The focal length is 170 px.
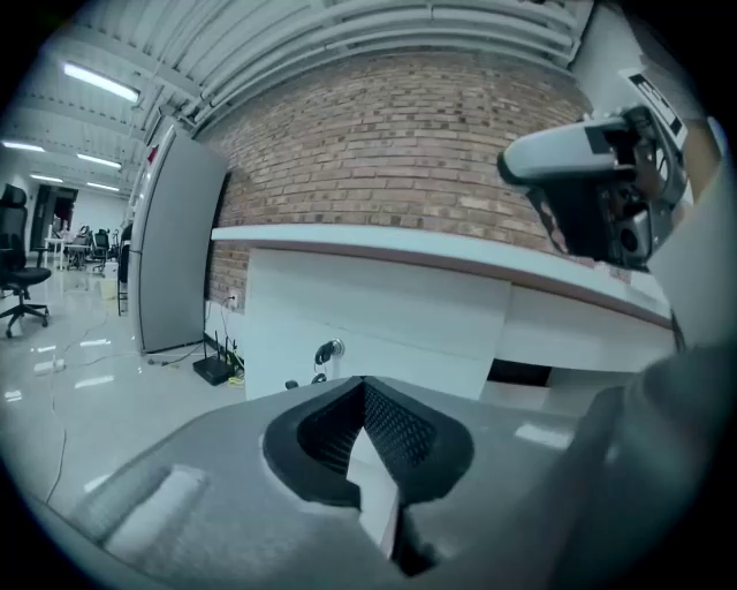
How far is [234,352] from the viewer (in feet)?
3.097

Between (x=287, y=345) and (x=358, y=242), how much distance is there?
0.166 m

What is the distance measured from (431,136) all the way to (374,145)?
27.8 centimetres

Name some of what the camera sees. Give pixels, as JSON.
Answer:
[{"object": "tall grey cabinet", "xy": [173, 242]}]

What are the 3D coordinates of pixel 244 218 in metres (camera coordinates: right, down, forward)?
(-0.817, -0.505, 0.993)

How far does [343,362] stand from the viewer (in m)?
0.184

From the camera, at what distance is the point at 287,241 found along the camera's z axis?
14.2cm

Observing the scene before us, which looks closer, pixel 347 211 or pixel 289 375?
pixel 289 375

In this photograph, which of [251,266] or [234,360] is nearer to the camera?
[251,266]

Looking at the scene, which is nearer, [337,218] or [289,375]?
[289,375]

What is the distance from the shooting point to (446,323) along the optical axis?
6.13 inches

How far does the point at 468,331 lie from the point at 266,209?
46.57 inches

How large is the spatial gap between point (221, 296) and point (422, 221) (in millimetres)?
1410

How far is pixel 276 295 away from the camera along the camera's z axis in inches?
8.40

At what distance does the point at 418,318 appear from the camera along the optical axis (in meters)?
0.163

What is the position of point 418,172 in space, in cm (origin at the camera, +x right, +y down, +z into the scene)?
(23.8, -53.2, 66.0)

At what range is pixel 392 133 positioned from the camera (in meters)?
0.681

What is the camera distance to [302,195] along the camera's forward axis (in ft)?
2.763
